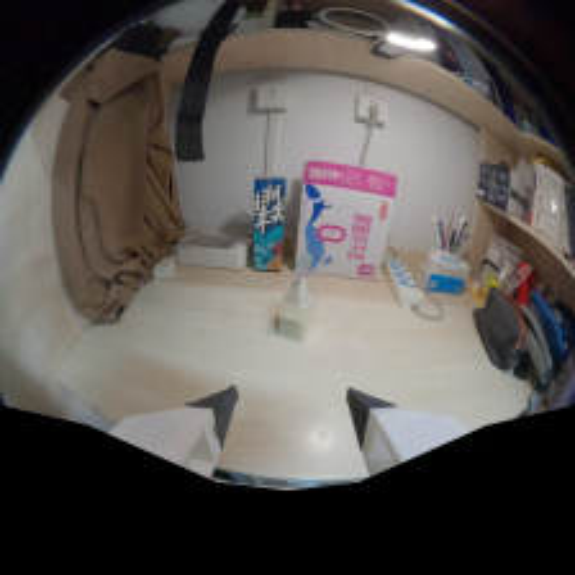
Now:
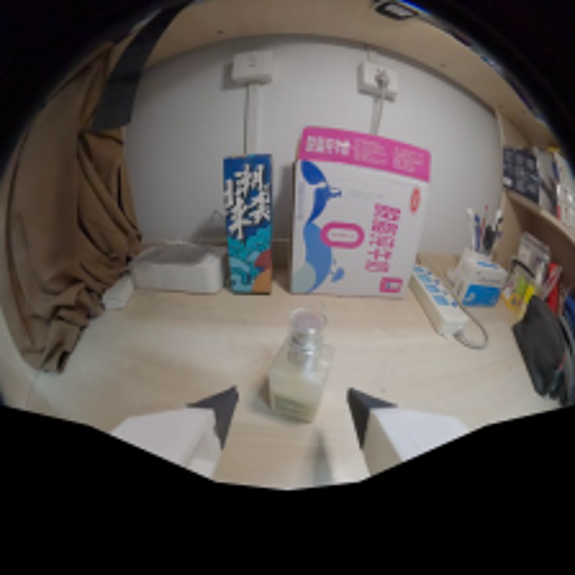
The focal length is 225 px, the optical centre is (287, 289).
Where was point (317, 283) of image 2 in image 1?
[313, 265]
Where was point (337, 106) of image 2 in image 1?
[336, 133]
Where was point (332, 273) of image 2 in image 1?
[323, 259]
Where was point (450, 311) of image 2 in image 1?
[409, 290]
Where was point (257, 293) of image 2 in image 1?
[271, 271]
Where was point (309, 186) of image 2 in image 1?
[310, 200]
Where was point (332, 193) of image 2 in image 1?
[325, 205]
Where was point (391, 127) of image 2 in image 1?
[377, 149]
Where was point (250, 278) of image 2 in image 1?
[266, 260]
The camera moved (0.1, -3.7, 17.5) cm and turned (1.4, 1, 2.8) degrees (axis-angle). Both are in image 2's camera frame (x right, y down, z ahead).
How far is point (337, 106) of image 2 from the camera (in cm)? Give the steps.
In image 1: (336, 133)
Lens distortion: too large to triangulate
Depth ≈ 36.0 cm
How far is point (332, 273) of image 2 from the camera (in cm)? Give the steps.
In image 1: (323, 259)
Lens distortion: small
With the camera's turn undone = (323, 259) rotated by (-1.4, -1, -2.8) degrees = (318, 263)
Disparity in x = 318 − 332 = -14 px
Pixels from centre = 318 − 287 = 31 px
Depth = (focal length × move right − pixels from centre × move ahead) / disparity = (225 × 0.1 − 31 × 17.5) / (-14) = (22.5 − 542.5) / (-14) = -520 / (-14) = 37.1 cm
